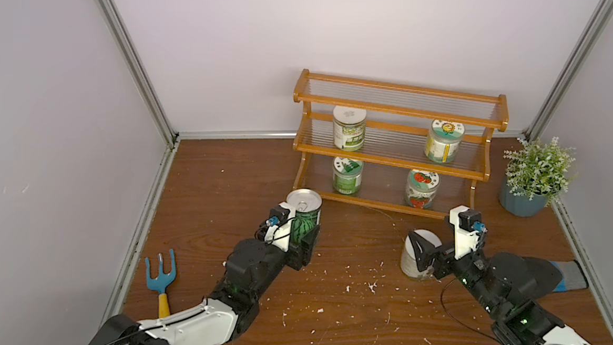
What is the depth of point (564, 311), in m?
0.883
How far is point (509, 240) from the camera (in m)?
0.994
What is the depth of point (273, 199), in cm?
108.9
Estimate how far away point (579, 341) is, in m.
0.550
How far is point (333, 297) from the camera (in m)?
0.895
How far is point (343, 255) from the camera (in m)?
0.964
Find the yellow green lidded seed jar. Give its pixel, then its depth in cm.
(442, 145), 90.7 cm
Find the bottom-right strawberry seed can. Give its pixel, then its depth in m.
(422, 184), 0.979 m
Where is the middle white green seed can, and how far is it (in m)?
(349, 122), 0.920 m
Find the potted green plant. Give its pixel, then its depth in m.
(537, 173), 0.906 m
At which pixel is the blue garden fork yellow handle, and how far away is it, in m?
(163, 281), 0.929 m
